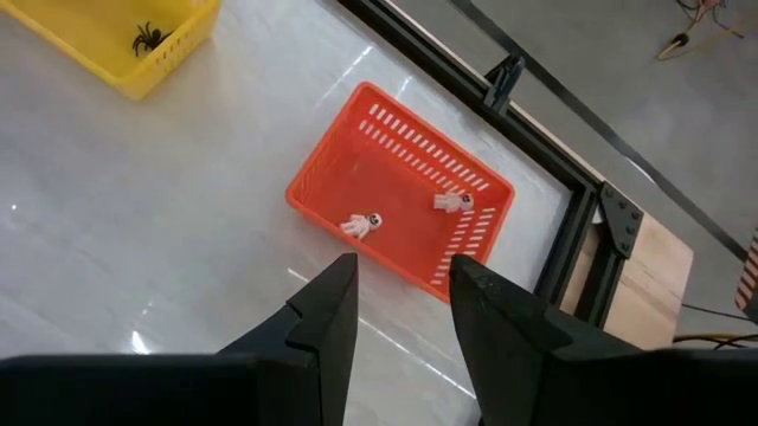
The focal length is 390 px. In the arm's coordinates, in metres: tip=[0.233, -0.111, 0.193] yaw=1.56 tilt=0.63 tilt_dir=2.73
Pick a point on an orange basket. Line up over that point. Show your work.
Orange basket: at (403, 195)
Going straight down, the gripper lands at: (317, 286)
Offset right in the picture ≈ 0.073 m
Offset up in the picture ≈ 0.080 m
Picture right, in the arm's axes = (cos(yaw), sin(yaw)) = (cos(1.56), sin(1.56)) = (0.011, 1.000)
Picture up, in the arm's axes = (-sin(yaw), cos(yaw)) = (-1.000, 0.011)
Move = offset right · picture right + offset up · picture up = 0.073 · (0.011, 1.000) + 0.080 · (-1.000, 0.011) = (-0.079, 0.074) m
Goal = tip + move = (0.233, -0.111) + (-0.079, 0.074) = (0.154, -0.037) m
Length of the move = √((-0.079)² + 0.074²) = 0.108 m
Already lined up (within 0.02 m)? 0.108 ≥ 0.02, so no
